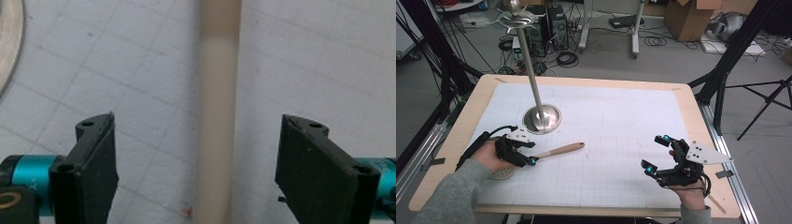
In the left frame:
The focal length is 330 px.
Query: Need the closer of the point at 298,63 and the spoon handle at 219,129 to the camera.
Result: The spoon handle at 219,129
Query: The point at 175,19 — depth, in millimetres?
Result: 153 millimetres
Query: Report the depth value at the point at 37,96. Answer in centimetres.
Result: 14 centimetres
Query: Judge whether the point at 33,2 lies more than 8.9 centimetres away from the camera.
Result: Yep
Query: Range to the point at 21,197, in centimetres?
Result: 6 centimetres
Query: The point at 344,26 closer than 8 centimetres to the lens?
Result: Nope
